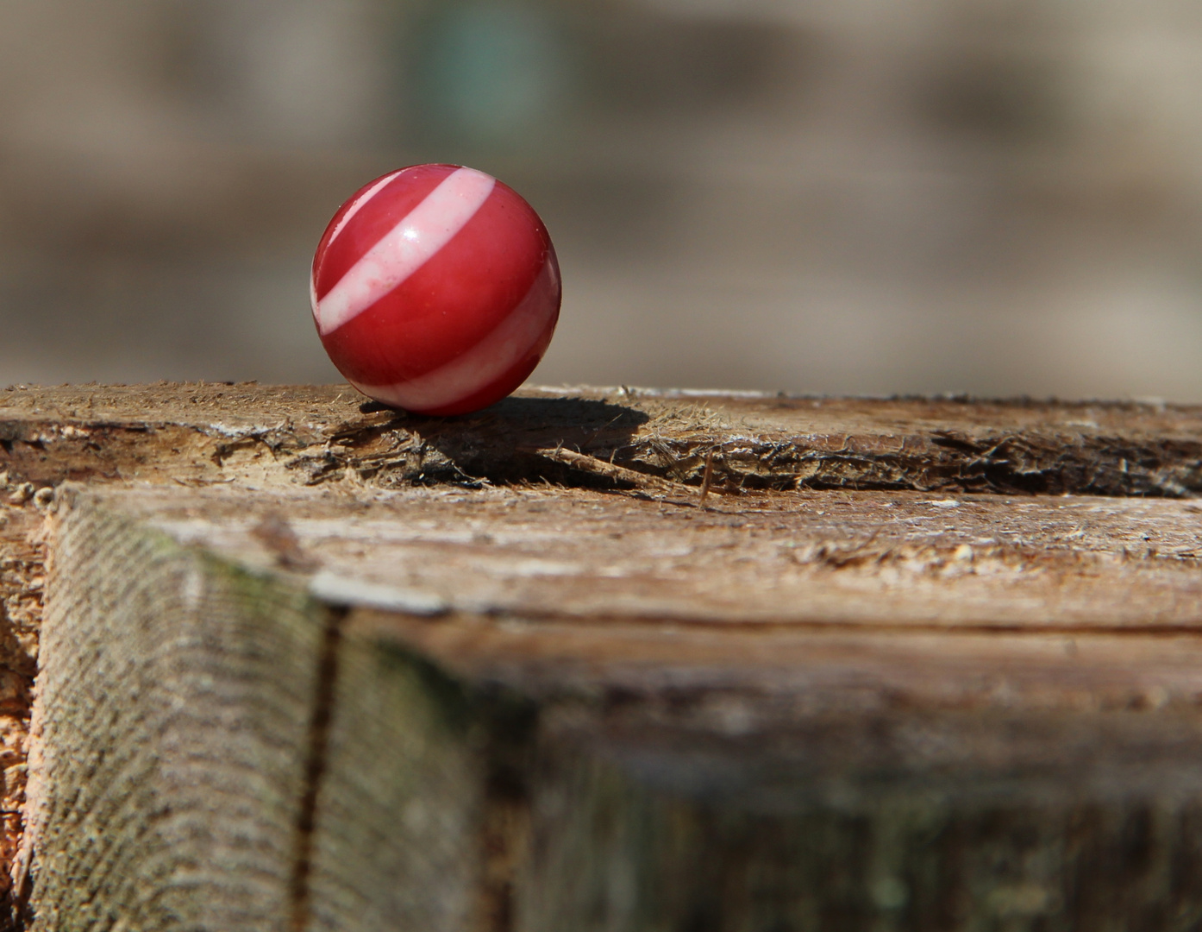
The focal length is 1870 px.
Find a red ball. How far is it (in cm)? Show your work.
Position in the image: (435, 290)
Edge pixels: (368, 184), (503, 396)
Size in the image = √((503 − 368)² + (396 − 184)²) = 251 px
Physical size ≈ 1.6 cm
Distance = focal length × physical size / size in the image = 1870 × 1.6 / 251 = 11.9 cm
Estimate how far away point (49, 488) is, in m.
0.109
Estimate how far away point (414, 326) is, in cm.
11.8
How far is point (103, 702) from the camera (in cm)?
10.0
